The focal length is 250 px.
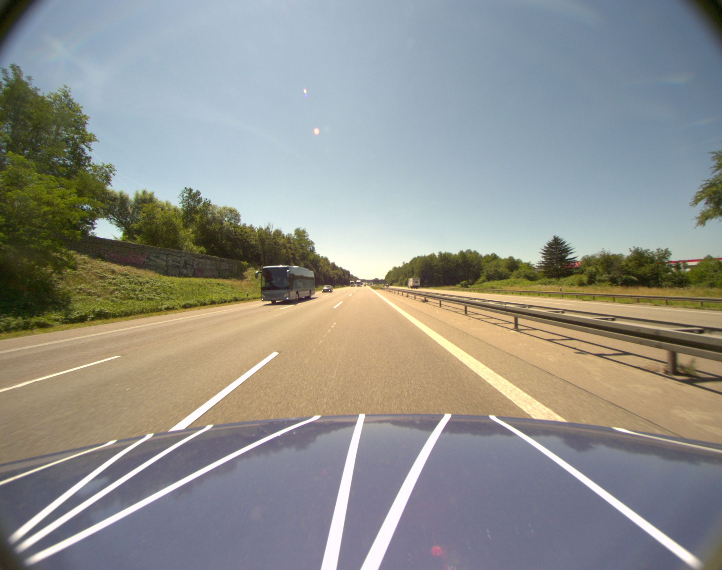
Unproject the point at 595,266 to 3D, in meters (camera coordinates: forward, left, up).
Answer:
(73.62, -67.53, 6.26)

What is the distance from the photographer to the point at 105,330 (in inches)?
436

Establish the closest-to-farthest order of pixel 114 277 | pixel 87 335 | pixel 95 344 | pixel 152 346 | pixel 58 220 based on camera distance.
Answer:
pixel 152 346 → pixel 95 344 → pixel 87 335 → pixel 58 220 → pixel 114 277

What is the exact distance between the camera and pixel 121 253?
907 inches

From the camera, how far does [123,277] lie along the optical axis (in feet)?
67.1

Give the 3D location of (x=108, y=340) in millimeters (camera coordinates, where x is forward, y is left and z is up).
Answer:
(8544, 8558, -1786)

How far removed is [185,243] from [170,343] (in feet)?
112

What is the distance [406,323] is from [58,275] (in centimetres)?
1958

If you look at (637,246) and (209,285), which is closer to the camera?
(209,285)

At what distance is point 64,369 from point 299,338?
17.0 ft

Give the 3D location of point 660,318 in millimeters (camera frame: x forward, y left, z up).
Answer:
(11746, -13804, -1409)

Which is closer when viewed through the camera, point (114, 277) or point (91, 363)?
point (91, 363)

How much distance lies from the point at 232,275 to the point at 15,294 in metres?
28.3

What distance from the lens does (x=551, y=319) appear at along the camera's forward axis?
5.76 meters

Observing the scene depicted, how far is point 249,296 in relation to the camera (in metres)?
28.9

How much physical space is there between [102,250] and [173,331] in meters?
19.3

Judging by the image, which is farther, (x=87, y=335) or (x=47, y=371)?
(x=87, y=335)

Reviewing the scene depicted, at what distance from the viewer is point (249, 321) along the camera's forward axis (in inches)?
486

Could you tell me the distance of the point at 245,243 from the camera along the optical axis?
53.2 meters

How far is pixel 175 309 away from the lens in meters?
19.2

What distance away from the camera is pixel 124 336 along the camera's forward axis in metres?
9.28

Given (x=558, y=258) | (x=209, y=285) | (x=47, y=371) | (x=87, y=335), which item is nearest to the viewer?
(x=47, y=371)

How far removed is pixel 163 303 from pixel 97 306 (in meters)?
4.24
